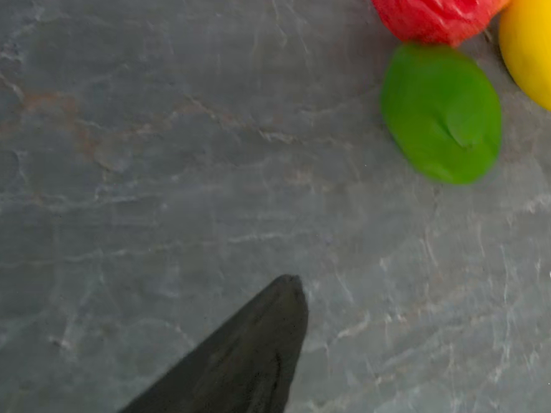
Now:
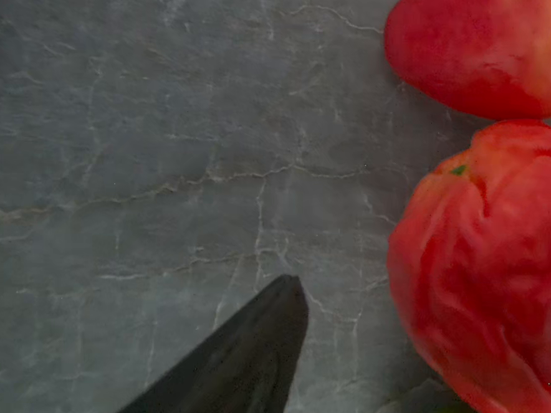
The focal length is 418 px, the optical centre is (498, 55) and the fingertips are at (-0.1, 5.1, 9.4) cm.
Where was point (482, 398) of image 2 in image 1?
[422, 12]
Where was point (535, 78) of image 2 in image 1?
out of view
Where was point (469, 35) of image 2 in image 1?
out of view
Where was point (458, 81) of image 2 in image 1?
out of view
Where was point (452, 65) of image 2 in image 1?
out of view
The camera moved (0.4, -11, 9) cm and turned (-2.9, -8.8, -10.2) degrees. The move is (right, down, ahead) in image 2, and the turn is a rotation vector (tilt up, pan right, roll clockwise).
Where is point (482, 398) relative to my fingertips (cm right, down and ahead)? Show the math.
Match in image 1: (422, 12)
Lens distortion: small
Corrected for the turn = (422, 12) rotated by (2.9, 8.8, 10.2) degrees = (497, -16)
Disparity in y = -16 - 398 = -414 px
Pixels from centre = -16 - 55 = -71 px
Depth = (focal length * move down - pixels from centre * move ahead) / disparity = (418 * (-11) - (-71) * 9) / (-414) = (-4598 - (-639)) / (-414) = -3959 / (-414) = 9.6 cm
Right of the camera ≈ -0.4 cm
Down from the camera ≈ 7.3 cm
From the fingertips = (right, down, depth) - fingertips = (-0.4, 7.3, 9.6) - (-0.1, 5.1, 9.4) = (-0.3, 2.2, 0.2) cm
Would the fingertips close on that exact spot? no
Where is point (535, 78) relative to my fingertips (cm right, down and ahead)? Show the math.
Match in image 1: out of view, so can't triangulate
Depth ≈ 12.9 cm
Right of the camera = (x - centre x) * depth / focal length = (535 - 498) * 12.9 / 418 = 1.1 cm
Down from the camera = (y - centre y) * depth / focal length = (78 - 55) * 12.9 / 418 = 0.7 cm
From the fingertips = (right, down, depth) - fingertips = (1.1, 0.7, 12.9) - (-0.1, 5.1, 9.4) = (1.2, -4.4, 3.5) cm
Would the fingertips close on that exact spot? no
